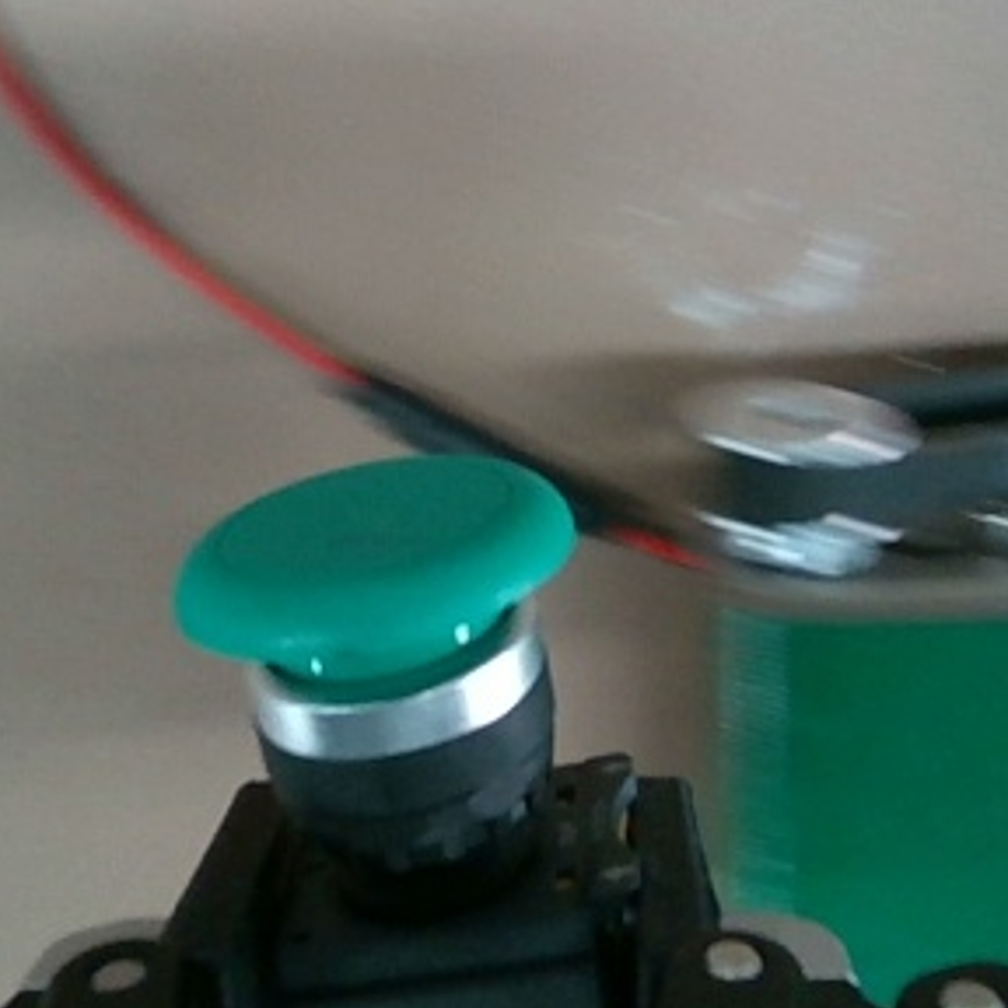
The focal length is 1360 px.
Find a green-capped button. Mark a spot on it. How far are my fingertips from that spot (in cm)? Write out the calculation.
Where the fingertips would meet: at (464, 857), depth ≈ 16.4 cm
Green-capped button: at (372, 572), depth ≈ 12.3 cm
Ahead = object depth − fingertip depth = 12.3 − 16.4 = -4.1 cm
Right of the fingertips ≈ -0.6 cm
Down from the fingertips ≈ -4.2 cm
Total distance = √(ahead² + right² + down²) = √((-4.1)² + (-0.6)² + (-4.2)²) = 5.9 cm
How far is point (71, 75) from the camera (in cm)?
24.1
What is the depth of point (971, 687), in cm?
20.2
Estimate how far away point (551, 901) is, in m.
0.129
